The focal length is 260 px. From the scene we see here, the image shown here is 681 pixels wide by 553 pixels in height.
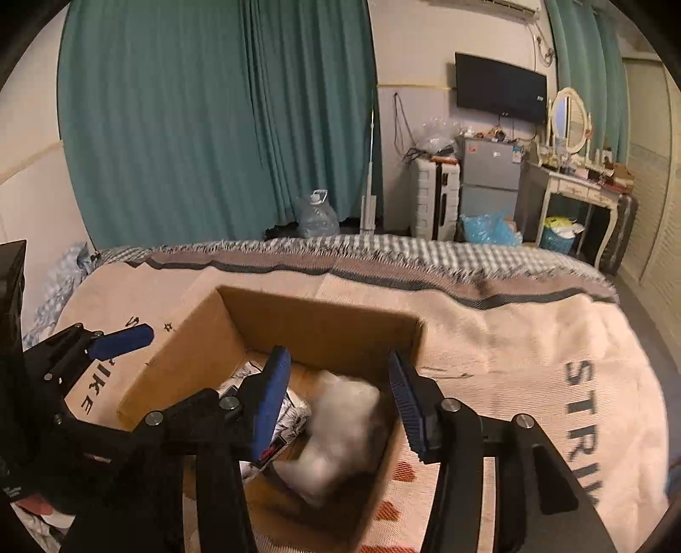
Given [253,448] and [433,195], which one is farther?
[433,195]

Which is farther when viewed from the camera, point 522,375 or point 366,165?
point 366,165

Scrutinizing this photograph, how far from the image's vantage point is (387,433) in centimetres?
18.3

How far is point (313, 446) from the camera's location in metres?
0.182

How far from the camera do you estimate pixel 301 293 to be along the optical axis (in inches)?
15.05

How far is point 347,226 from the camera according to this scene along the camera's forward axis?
2098mm

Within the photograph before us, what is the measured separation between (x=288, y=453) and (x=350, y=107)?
2.034 meters

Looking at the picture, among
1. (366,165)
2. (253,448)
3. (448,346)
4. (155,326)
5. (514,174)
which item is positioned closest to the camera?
(253,448)

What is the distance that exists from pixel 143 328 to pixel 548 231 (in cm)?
199.9

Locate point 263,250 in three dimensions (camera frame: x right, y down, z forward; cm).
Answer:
(-14.8, -6.7, 49.4)

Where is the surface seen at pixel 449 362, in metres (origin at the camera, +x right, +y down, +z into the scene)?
(0.126, 0.088, 0.274)

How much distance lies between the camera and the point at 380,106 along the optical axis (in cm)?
154.0

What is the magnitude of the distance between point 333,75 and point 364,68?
233 millimetres

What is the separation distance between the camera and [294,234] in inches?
79.12

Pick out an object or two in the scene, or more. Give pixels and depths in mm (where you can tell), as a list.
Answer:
- cream blanket (532, 370): 225 mm
- water jug (315, 214)
- pack (294, 408): 214 mm

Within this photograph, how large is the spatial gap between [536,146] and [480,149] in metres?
0.580

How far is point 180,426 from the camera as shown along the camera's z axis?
6.3 centimetres

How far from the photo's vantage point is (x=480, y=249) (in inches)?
17.26
